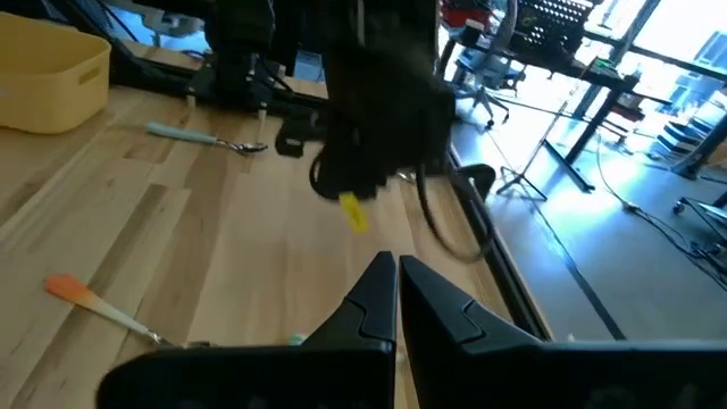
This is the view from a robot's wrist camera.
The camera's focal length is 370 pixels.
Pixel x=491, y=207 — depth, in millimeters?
Approximately 2309mm
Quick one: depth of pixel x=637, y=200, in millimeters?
Approximately 2964mm
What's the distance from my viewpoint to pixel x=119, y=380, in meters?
Approximately 0.03m
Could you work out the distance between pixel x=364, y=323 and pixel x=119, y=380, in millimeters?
Approximately 38mm
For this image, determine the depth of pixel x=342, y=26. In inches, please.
Approximately 10in
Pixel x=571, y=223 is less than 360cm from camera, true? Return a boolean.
True
